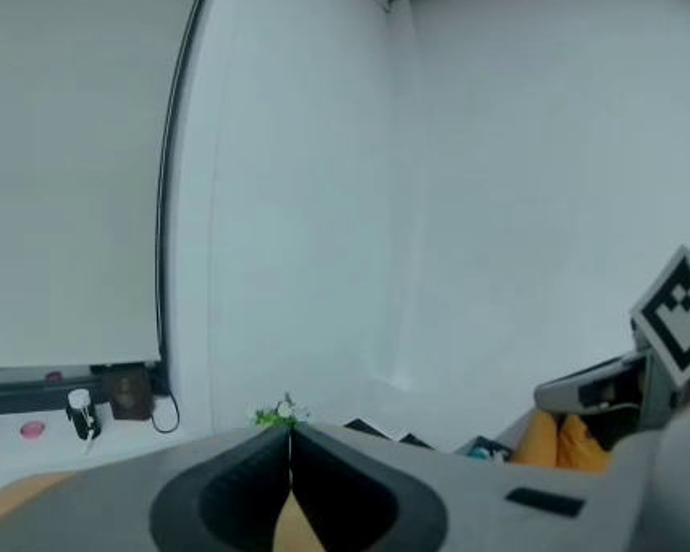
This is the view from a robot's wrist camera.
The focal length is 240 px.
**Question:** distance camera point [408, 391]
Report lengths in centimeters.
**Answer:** roughly 120.3 cm

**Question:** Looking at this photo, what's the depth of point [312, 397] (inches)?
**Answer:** roughly 39.5 in

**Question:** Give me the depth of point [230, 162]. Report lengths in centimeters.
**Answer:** roughly 62.2 cm

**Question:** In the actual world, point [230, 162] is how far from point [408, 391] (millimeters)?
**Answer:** roughly 1275 mm

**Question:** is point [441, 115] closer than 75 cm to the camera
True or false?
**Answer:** false

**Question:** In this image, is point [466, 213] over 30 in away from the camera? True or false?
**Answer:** true

